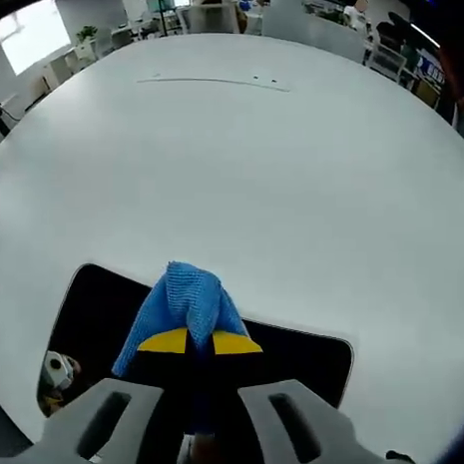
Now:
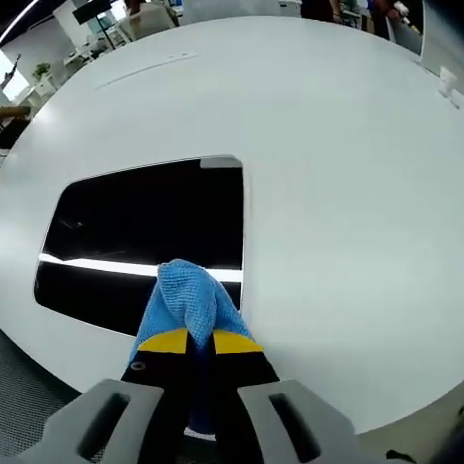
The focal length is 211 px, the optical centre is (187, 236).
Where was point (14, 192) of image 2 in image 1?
[10, 197]
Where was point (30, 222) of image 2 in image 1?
[26, 279]
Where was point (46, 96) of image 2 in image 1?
[84, 61]
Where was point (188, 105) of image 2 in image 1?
[299, 197]
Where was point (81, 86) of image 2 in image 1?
[126, 68]
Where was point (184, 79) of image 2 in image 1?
[285, 132]
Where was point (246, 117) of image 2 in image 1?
[366, 264]
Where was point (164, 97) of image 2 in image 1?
[260, 156]
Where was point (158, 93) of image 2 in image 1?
[249, 141]
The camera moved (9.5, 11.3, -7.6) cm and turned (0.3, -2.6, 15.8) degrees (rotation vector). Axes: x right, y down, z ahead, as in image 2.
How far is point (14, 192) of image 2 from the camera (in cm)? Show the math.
In image 1: (10, 197)
Lens distortion: too large to triangulate
Depth by eye: about 33.6 cm
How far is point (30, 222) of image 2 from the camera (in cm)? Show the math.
In image 1: (26, 279)
Lens distortion: too large to triangulate
Depth by eye: about 25.6 cm
